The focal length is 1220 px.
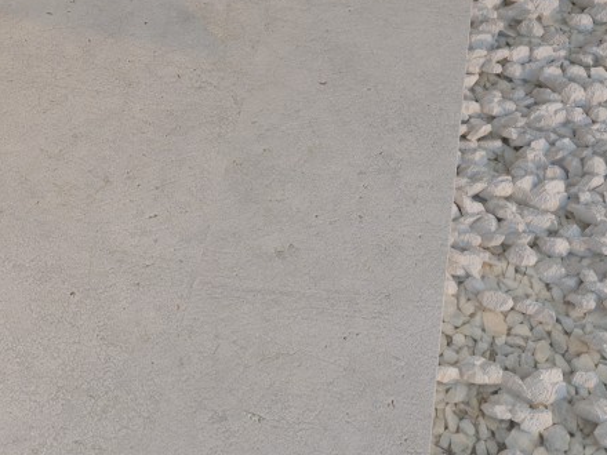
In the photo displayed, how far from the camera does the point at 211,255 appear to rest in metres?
2.00

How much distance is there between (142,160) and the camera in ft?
6.98

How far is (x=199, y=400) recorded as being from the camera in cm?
179

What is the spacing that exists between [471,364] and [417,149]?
0.47 meters

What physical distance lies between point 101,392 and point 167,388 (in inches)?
3.9

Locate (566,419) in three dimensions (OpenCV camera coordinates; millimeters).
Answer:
(407, 301, 1934)

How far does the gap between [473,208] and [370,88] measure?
0.32m

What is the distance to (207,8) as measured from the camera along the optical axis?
2.45 meters

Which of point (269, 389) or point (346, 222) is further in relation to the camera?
point (346, 222)

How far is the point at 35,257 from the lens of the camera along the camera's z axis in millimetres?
1938

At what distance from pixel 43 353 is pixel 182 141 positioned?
1.75 feet

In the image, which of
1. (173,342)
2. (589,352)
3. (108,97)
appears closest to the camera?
(173,342)

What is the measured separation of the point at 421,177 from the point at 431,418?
1.71 ft

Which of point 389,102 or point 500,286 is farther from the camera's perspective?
point 389,102

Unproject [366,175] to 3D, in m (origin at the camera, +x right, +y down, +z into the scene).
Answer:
(0.11, -0.09, 2.18)

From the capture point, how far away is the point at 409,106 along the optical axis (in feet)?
7.63

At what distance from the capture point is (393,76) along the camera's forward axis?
238 cm

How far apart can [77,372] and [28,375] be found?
7 centimetres

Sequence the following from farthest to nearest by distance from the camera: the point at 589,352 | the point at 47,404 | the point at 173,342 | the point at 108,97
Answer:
the point at 108,97 > the point at 589,352 > the point at 173,342 > the point at 47,404

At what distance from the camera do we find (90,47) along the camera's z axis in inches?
91.4

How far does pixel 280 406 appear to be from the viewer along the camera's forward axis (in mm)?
1805

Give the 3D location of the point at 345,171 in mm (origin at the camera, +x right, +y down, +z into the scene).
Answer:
(72, -97, 2179)

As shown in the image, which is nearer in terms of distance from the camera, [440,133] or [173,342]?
[173,342]
